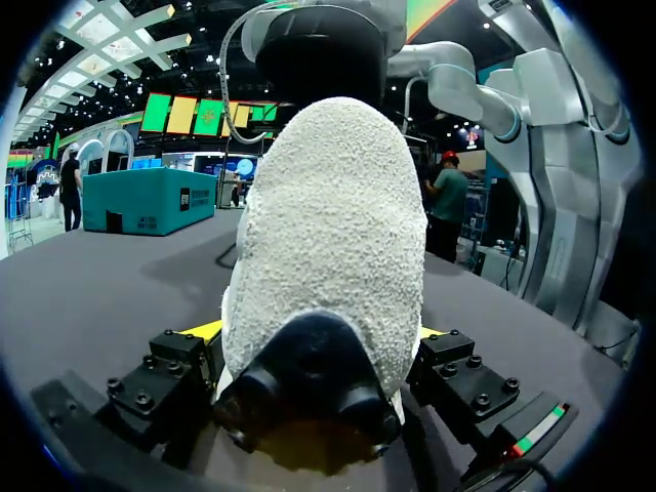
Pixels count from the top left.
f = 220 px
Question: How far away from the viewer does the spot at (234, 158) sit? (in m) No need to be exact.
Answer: 4.4

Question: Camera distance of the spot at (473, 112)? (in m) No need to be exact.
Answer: 0.4

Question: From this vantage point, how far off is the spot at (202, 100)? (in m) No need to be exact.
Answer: 4.0

